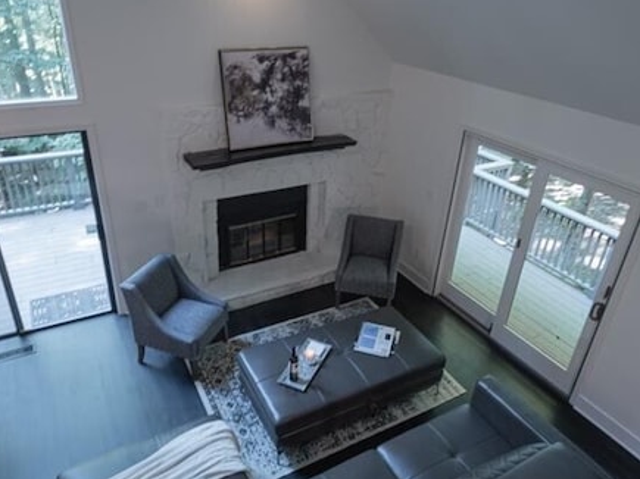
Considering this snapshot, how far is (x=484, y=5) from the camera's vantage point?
3.34 meters

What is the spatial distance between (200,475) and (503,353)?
10.4 feet

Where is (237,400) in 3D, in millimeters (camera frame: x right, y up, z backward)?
(-698, -1374, -4184)

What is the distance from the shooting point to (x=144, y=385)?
14.2 ft

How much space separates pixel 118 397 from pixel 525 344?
147 inches

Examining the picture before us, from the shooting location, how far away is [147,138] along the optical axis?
448 cm

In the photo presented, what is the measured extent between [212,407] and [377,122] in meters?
3.53

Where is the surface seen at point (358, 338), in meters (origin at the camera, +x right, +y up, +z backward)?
(0.34, -0.86, -4.19)

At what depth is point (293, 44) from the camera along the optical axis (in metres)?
4.79

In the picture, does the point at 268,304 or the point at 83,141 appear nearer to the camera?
the point at 83,141

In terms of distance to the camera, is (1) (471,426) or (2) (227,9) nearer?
(1) (471,426)

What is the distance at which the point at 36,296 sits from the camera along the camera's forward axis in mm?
4979

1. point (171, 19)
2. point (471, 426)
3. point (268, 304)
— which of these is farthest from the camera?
point (268, 304)

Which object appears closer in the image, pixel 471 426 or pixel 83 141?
pixel 471 426

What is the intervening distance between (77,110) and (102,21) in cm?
77

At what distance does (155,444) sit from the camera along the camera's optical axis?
3170mm

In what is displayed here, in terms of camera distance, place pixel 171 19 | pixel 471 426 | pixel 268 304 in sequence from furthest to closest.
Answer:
pixel 268 304, pixel 171 19, pixel 471 426

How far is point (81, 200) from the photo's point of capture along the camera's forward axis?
4624 millimetres

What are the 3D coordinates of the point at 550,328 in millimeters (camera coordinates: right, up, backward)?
(2352, -903, -4853)

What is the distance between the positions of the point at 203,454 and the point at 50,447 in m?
1.52

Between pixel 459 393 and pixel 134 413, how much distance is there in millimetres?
2795

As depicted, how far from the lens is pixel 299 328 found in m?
5.05

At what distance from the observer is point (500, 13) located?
3303mm
